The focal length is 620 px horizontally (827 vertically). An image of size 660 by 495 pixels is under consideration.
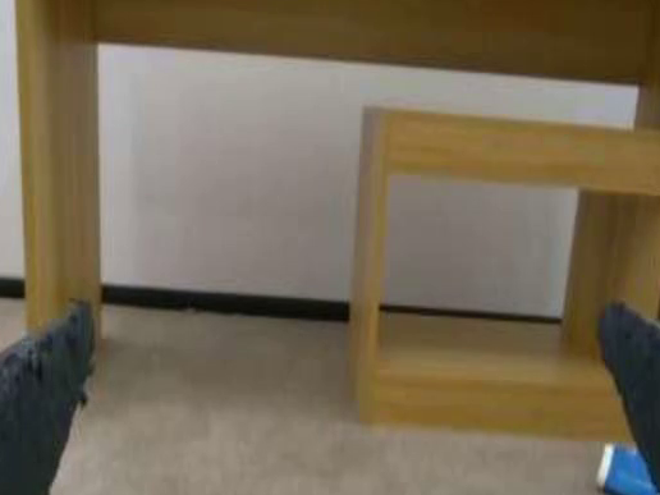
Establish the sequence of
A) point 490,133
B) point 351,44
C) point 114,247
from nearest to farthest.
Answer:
point 490,133 → point 351,44 → point 114,247

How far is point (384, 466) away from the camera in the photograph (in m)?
1.071

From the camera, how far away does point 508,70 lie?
4.857 feet

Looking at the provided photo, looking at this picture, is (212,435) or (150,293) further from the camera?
(150,293)

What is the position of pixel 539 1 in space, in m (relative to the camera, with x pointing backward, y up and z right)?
(-1.451, 0.416, 0.471)

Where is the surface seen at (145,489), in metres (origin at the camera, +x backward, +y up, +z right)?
(-0.936, -0.293, -0.301)

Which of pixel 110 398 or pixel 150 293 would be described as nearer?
pixel 110 398

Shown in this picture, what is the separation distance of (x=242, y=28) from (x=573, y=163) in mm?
752

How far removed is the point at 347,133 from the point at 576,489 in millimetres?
964

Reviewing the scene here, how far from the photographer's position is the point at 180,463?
101.6cm

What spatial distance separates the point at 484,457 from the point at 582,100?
38.33 inches

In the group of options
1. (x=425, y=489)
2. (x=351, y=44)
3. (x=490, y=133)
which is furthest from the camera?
(x=351, y=44)

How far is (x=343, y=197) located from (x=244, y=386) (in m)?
0.594

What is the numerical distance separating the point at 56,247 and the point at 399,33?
2.747 feet

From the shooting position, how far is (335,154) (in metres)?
1.749

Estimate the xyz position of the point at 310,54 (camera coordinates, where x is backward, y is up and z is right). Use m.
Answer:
(-1.450, 0.333, -0.052)

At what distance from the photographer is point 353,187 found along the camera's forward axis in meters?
1.759

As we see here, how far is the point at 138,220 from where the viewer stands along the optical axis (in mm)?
1729

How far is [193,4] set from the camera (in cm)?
141.4

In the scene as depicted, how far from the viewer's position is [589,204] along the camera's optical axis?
1494mm

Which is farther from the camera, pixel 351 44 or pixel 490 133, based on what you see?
pixel 351 44

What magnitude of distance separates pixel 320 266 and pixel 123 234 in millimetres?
573

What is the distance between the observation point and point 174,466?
1.006 m
